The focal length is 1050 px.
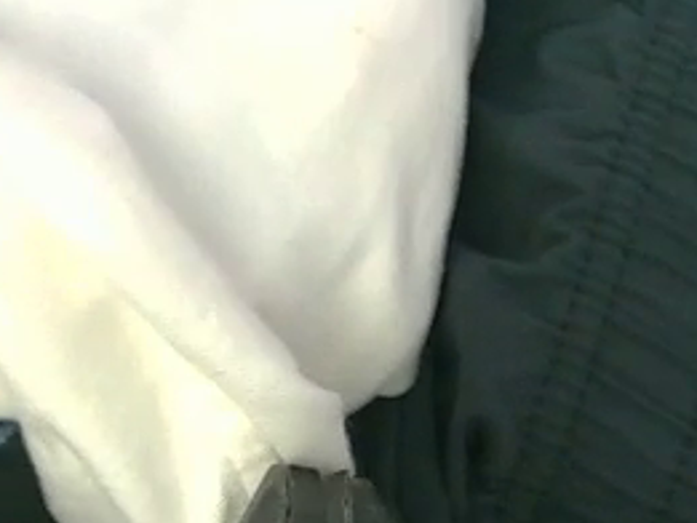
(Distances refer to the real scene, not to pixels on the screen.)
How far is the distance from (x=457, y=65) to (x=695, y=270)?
5.2cm

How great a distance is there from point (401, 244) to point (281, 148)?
0.079 feet

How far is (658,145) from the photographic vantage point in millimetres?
179

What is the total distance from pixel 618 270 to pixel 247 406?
2.58 inches

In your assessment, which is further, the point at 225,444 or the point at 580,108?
the point at 580,108

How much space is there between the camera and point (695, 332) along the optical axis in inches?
6.68

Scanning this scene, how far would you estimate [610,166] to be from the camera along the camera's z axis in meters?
0.177

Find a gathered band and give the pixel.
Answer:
(636, 316)

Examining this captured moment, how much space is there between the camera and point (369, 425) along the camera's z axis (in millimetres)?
177

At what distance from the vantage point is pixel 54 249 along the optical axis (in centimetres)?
14.8

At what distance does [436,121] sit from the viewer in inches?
6.84

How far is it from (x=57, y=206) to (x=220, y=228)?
24 millimetres

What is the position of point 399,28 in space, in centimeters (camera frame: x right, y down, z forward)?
(0.8, -3.7, 17.1)

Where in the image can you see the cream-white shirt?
(28, 76)

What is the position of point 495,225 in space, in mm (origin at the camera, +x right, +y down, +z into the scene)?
(24, -6, 175)

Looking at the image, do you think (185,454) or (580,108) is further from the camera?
(580,108)

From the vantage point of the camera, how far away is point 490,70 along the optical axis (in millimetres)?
190

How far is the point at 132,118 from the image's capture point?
0.529ft
